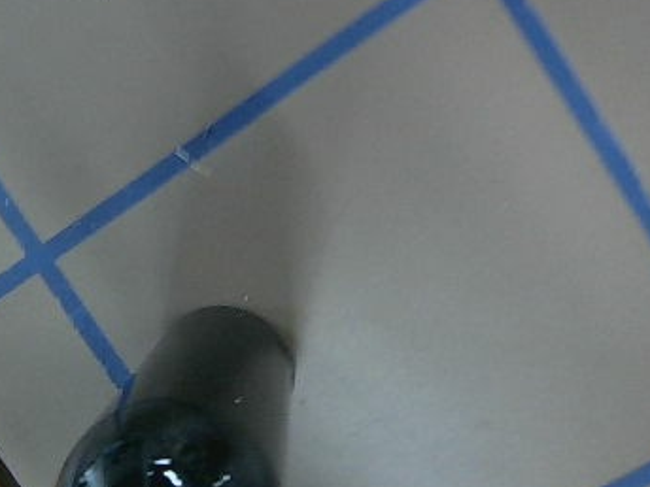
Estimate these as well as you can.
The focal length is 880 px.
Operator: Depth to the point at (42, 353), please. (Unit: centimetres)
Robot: Roughly 42.1 centimetres.
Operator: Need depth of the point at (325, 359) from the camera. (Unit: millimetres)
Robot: It's roughly 419 millimetres from the lens.
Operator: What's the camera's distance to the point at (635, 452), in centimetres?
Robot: Depth: 42.4 centimetres.
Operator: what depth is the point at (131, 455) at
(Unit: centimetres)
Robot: 25.4 centimetres.
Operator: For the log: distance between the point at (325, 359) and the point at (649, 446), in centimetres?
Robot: roughly 15.2 centimetres
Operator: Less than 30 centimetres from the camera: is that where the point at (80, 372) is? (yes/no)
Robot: no
